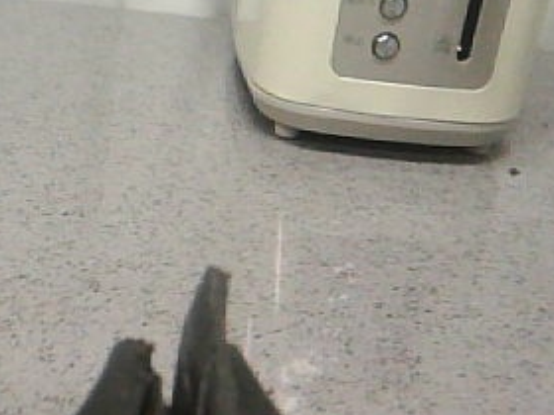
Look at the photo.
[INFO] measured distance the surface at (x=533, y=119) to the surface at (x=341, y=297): 28.8 cm
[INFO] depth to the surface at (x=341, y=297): 38.2 cm
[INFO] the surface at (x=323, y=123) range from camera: 51.2 cm
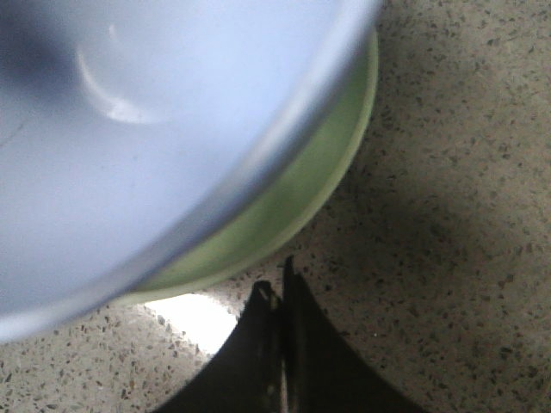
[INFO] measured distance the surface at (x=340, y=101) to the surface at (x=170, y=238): 7.2 cm
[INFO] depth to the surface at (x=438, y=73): 17.4 cm
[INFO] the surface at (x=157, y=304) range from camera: 16.1 cm
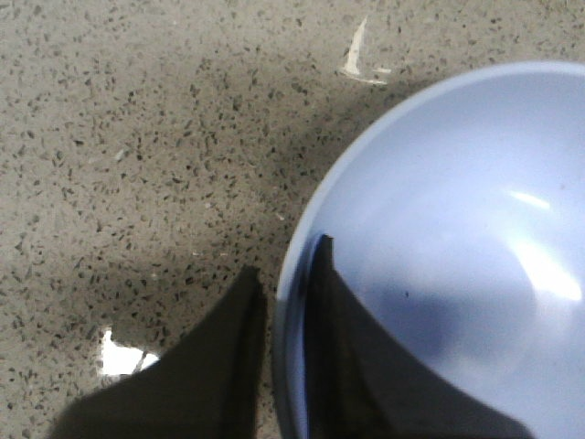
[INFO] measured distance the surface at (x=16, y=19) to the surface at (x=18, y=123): 3.8 cm
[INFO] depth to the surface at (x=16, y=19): 16.1 cm
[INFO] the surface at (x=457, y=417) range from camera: 6.2 cm
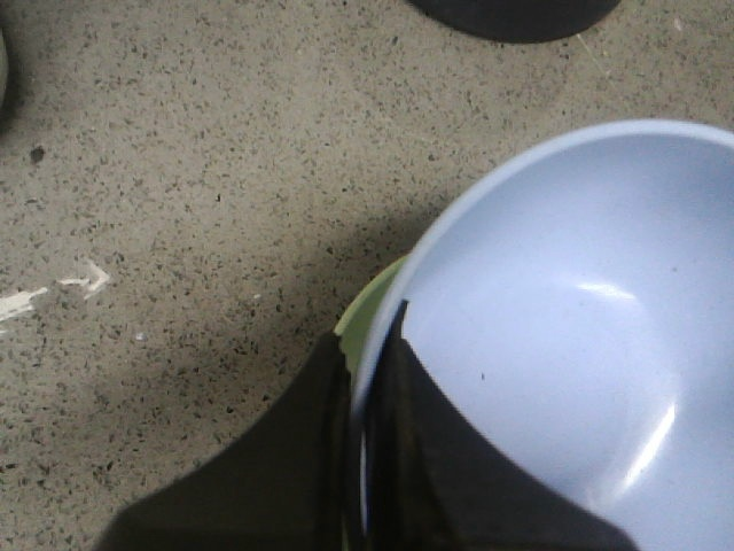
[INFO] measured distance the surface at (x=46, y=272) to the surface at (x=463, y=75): 20.6 cm
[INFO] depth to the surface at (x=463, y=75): 28.0 cm
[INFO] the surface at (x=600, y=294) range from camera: 16.5 cm
